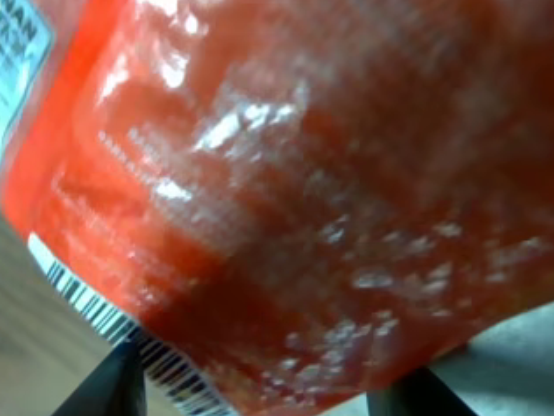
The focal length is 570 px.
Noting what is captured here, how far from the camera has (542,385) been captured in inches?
3.41

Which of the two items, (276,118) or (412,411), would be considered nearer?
(276,118)

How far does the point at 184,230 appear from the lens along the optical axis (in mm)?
63

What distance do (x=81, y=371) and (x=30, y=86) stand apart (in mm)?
113

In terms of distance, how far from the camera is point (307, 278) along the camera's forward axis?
6.1cm

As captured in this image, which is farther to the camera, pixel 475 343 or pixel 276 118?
pixel 475 343

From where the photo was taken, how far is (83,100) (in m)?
0.06

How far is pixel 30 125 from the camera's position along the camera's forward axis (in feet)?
0.23

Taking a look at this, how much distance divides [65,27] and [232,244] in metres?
0.03

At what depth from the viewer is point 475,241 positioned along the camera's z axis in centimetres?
5.4

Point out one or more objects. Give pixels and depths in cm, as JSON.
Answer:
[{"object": "packet", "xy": [298, 92], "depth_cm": 5.1}]

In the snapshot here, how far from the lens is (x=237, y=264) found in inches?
2.46

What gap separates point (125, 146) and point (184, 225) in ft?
0.04

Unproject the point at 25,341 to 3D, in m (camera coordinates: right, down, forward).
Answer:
(-0.076, 0.040, 0.169)

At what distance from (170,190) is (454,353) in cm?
5.6

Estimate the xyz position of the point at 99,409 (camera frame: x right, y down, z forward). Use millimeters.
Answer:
(-23, 26, 72)

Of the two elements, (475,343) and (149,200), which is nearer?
(149,200)

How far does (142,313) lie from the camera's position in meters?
0.07
